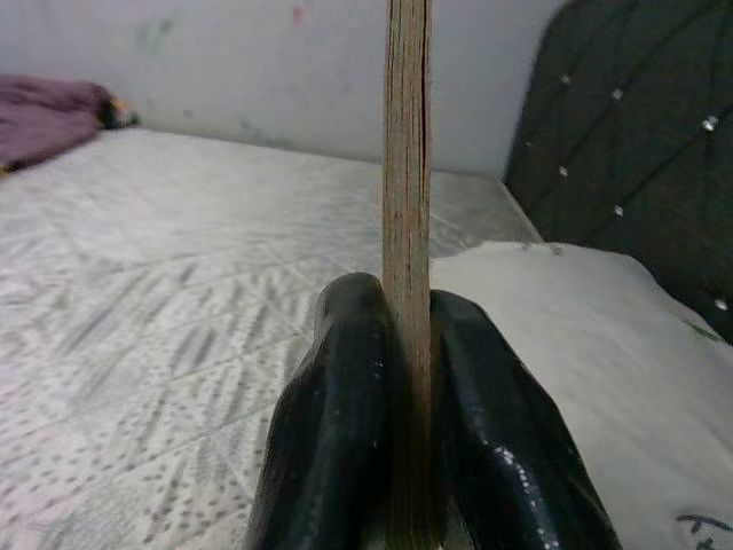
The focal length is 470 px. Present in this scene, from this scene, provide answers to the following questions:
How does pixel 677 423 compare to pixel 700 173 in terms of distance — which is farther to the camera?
pixel 700 173

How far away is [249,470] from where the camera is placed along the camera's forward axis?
0.488m

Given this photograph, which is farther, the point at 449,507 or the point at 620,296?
the point at 620,296

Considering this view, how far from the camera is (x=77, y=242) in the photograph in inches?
33.18

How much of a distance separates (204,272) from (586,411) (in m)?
0.638

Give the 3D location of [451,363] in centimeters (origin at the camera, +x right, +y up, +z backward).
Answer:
(1.2, -1.3, -6.8)

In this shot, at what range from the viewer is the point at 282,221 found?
3.393ft

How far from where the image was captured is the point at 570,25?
1.127m

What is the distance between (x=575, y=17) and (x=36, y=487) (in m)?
1.333

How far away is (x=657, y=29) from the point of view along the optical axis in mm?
787

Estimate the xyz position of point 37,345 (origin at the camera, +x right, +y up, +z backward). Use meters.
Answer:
(-0.434, -0.094, -0.606)

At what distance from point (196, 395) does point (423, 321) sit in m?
0.555

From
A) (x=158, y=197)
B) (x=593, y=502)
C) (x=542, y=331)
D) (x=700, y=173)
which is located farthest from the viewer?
(x=158, y=197)

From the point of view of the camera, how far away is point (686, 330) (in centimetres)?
51.4

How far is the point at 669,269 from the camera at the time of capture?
68.3 cm

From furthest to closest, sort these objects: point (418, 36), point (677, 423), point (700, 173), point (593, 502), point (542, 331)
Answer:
point (700, 173)
point (542, 331)
point (677, 423)
point (418, 36)
point (593, 502)

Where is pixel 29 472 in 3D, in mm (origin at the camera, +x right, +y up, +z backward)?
(-334, -195, -456)

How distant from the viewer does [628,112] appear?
0.837 metres

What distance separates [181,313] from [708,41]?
0.868 m

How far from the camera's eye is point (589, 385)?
1.458ft

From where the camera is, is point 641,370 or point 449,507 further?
point 641,370

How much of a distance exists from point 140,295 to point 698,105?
0.881 meters

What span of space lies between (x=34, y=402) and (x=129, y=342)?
5.14 inches
